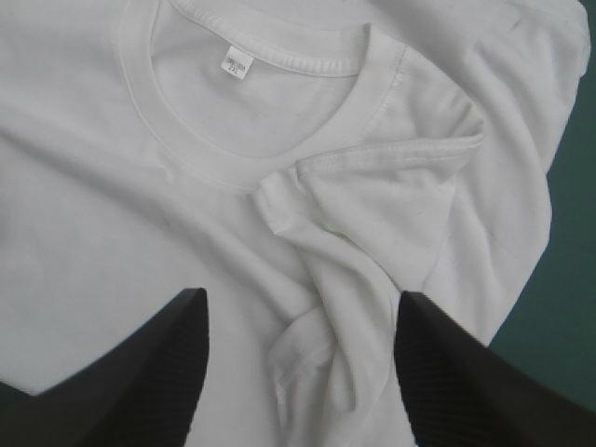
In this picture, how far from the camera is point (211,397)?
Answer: I'd estimate 0.291 m.
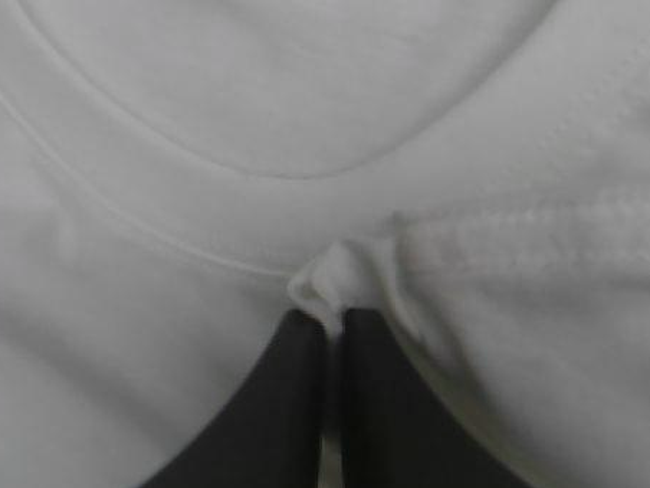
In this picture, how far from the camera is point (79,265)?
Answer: I'd estimate 0.166 m.
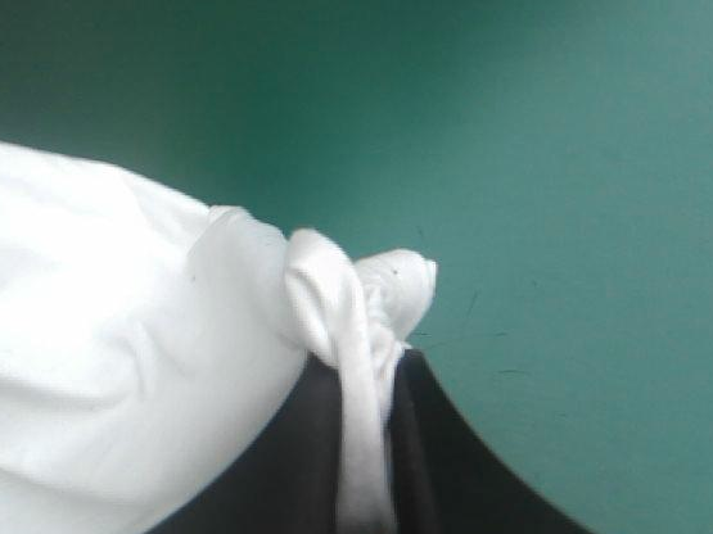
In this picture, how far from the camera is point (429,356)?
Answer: I'd estimate 0.379 m.
